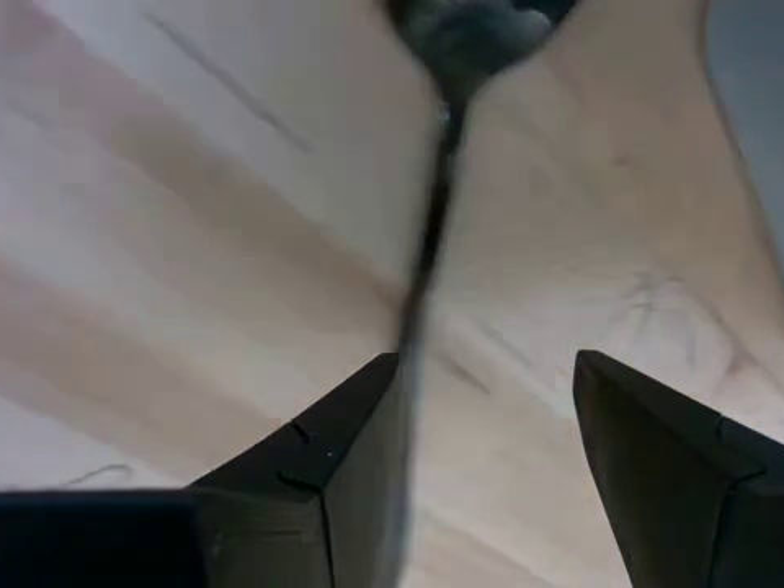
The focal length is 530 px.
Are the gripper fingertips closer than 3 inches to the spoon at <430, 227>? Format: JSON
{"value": true}
